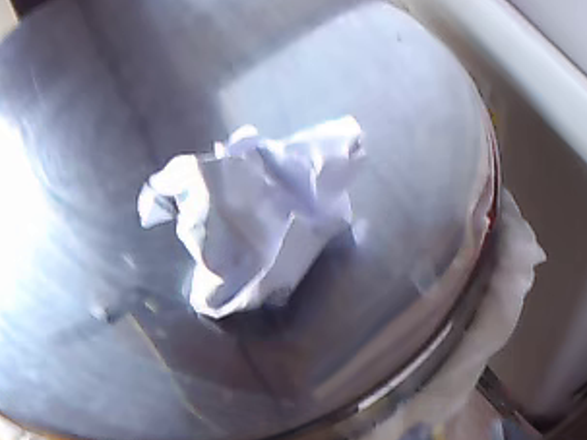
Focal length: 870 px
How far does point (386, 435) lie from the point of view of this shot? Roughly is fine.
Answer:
16 in
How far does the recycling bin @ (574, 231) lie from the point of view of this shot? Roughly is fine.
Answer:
21 in
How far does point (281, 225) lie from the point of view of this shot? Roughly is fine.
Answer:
15 in
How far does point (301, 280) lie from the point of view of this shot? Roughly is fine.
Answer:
16 in
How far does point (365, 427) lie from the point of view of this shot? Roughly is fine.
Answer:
16 in
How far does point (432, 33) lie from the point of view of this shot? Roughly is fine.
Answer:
19 in
